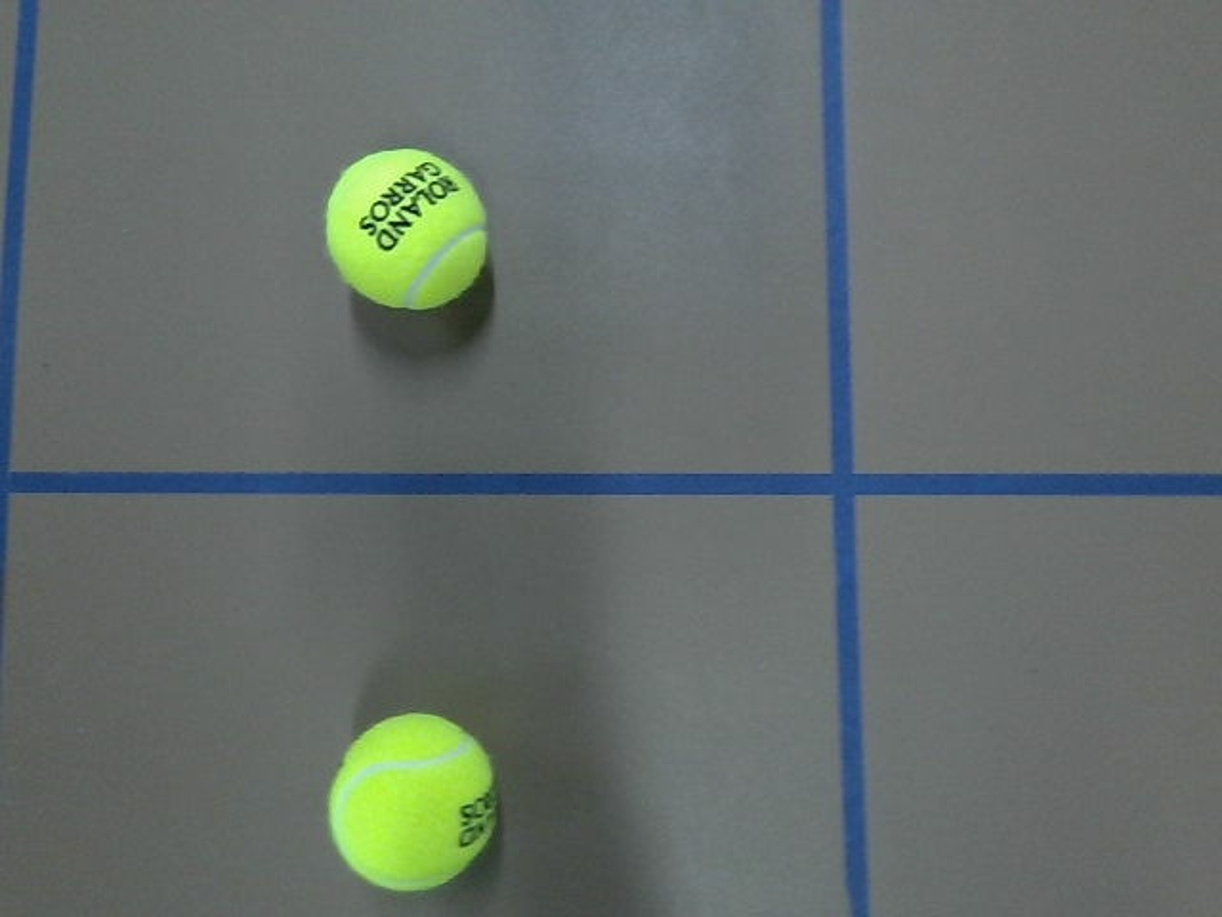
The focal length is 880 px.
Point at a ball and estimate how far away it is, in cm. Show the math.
Pixel: (413, 793)
Endpoints: (329, 801), (495, 801)
Apparent size = 495 - 329 = 166 px
Physical size ≈ 6.6 cm
Distance from the camera = focal length * physical size / apparent size = 880 * 6.6 / 166 = 35.0 cm
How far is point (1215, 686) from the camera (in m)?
0.39
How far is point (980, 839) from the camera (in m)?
0.39
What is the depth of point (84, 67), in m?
0.44
